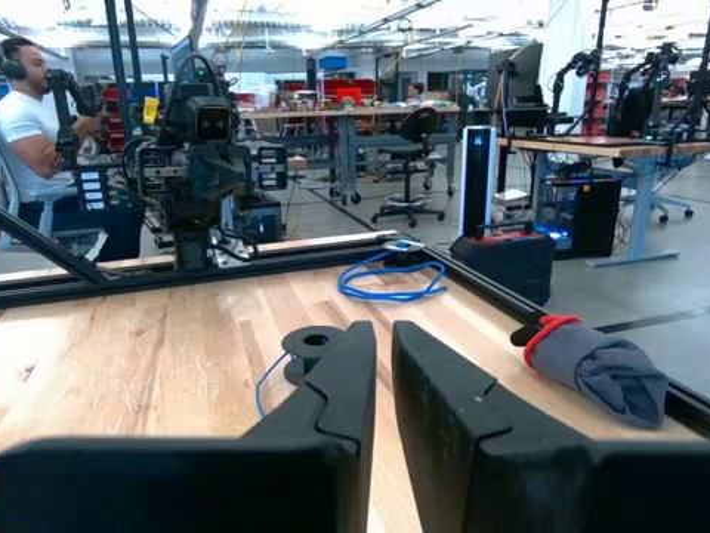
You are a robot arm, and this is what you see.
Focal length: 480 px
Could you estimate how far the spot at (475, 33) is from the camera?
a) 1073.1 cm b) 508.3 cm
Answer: b
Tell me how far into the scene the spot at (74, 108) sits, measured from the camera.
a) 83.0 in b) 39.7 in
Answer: a
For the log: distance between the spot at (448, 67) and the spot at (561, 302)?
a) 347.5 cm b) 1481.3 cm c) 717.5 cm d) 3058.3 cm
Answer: a
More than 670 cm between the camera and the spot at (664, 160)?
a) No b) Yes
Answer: a
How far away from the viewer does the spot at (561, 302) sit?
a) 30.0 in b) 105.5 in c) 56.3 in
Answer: b
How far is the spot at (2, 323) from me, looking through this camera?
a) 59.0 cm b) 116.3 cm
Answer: a
